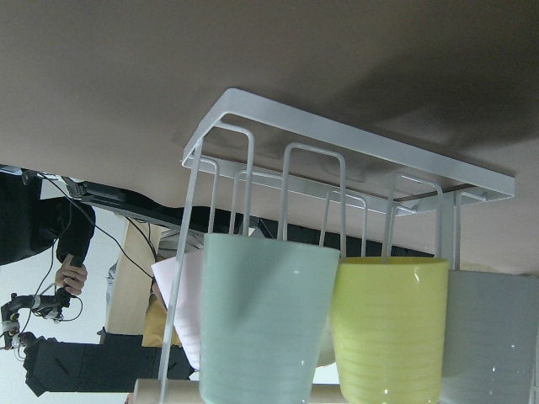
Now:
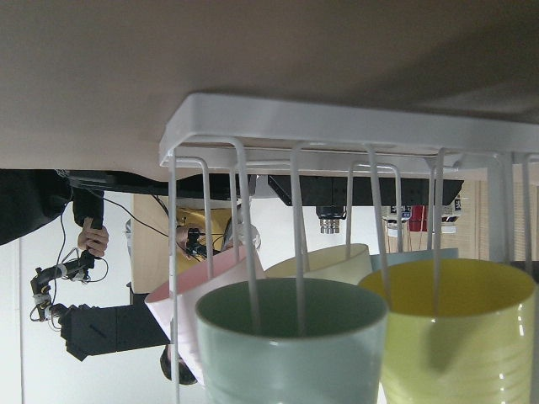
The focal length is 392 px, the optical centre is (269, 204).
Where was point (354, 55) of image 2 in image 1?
[332, 68]
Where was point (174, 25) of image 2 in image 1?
[237, 29]
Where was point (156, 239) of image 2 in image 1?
[139, 280]
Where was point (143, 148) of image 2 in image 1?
[168, 155]
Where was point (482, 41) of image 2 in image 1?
[401, 66]
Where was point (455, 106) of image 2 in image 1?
[400, 129]
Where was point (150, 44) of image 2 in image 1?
[219, 41]
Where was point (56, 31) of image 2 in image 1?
[173, 23]
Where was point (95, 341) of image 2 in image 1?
[57, 377]
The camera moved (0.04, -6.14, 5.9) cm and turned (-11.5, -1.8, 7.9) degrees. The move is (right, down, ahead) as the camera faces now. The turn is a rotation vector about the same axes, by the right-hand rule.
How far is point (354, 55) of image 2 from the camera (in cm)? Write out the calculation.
Match in image 1: (332, 68)
Lens distortion: small
Corrected for the turn = (332, 68) rotated by (11.5, 1.8, -7.9) degrees = (325, -38)
Disparity in y = -38 − 55 = -93 px
Pixels from centre = -38 − 204 = -242 px
Depth = (focal length × move down − pixels from centre × move ahead) / disparity = (392 × (-6.14) − (-242) × 5.9) / (-93) = (-2406.88 − (-1427.8)) / (-93) = -979.08 / (-93) = 10.5 cm
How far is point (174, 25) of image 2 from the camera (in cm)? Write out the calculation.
Match in image 1: (237, 29)
Lens distortion: small
Corrected for the turn = (237, 29) rotated by (11.5, 1.8, -7.9) degrees = (214, -69)
Disparity in y = -69 − 25 = -94 px
Pixels from centre = -69 − 204 = -273 px
Depth = (focal length × move down − pixels from centre × move ahead) / disparity = (392 × (-6.14) − (-273) × 5.9) / (-94) = (-2406.88 − (-1610.7)) / (-94) = -796.18 / (-94) = 8.5 cm
